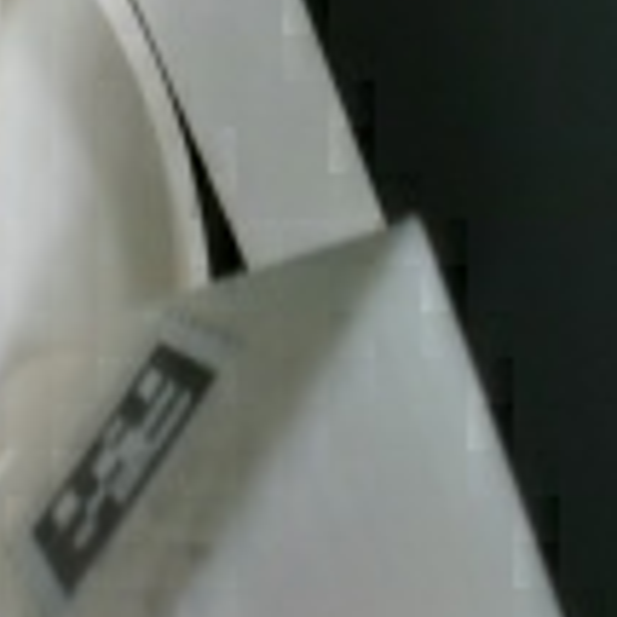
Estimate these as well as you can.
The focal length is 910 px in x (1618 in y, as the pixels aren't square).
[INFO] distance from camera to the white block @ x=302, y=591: 77 mm
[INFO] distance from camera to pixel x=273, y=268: 98 mm
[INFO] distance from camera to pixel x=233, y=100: 134 mm
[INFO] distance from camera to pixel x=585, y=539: 205 mm
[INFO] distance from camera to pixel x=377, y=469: 79 mm
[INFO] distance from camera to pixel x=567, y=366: 195 mm
